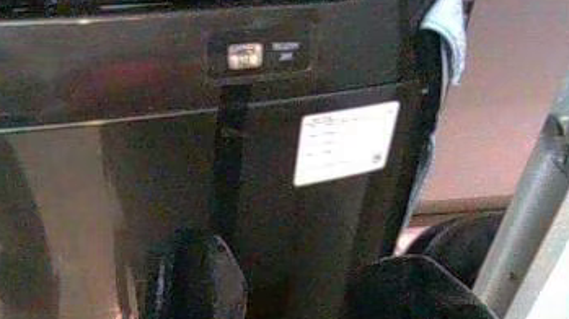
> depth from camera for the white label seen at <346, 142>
37.1 cm
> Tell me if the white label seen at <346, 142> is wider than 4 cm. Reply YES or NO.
YES
